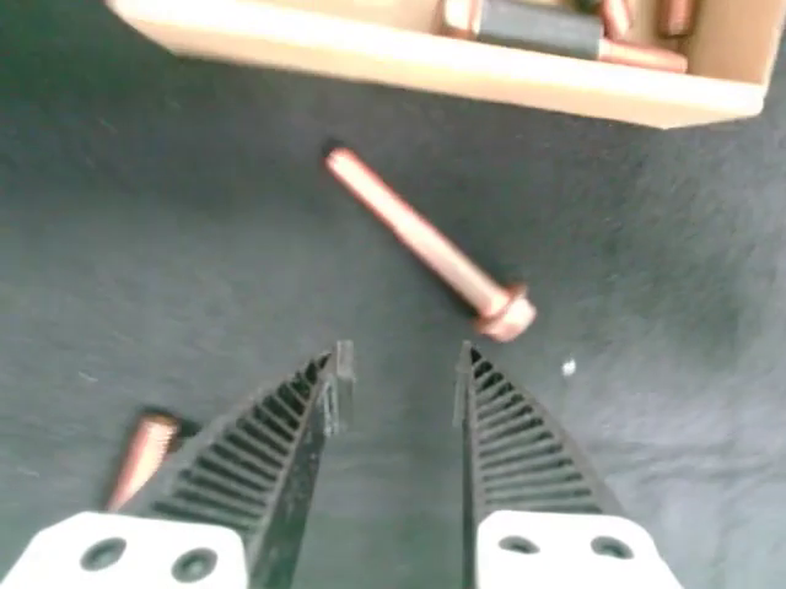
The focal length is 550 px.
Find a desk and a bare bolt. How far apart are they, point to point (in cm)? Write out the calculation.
Desk: at (186, 246), depth ≈ 16.4 cm
Bare bolt: at (424, 246), depth ≈ 16.4 cm
Gap across the image ≈ 7.1 cm
Depth gap = 16.4 - 16.4 = 0.0 cm
Straight-line distance = √(gap across the image² + depth gap²) = √(7.1² + 0.0²) = 7.1 cm
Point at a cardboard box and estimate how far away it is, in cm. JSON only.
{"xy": [370, 55], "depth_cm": 12.4}
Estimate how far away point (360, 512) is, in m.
0.185
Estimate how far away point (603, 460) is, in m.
0.189
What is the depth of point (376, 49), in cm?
12.2
